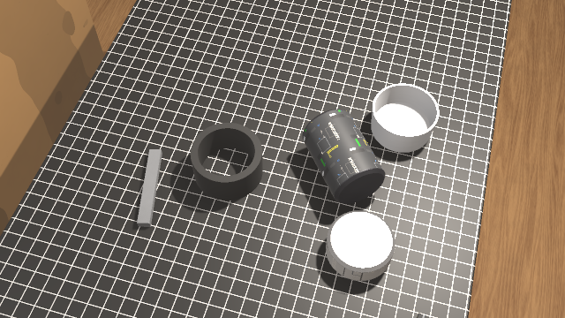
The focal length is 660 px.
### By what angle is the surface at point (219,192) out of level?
90°

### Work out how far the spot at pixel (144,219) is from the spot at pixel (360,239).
28.1 cm

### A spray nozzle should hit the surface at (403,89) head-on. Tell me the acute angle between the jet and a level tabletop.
5°

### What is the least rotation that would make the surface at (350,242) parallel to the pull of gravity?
90°

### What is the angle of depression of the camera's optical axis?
57°

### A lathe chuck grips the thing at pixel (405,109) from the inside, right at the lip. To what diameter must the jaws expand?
8.6 cm

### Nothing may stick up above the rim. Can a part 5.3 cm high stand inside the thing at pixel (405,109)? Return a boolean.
false

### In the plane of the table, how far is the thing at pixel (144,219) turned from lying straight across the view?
88°

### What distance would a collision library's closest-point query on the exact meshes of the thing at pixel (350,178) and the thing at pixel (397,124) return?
2.9 cm

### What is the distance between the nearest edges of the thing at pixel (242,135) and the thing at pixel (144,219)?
4.8 cm

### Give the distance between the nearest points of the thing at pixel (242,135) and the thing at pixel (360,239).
12.1 cm

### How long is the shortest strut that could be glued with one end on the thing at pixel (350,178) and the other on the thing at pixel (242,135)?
5.9 cm

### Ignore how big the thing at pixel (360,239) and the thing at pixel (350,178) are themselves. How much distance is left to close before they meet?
2.1 cm

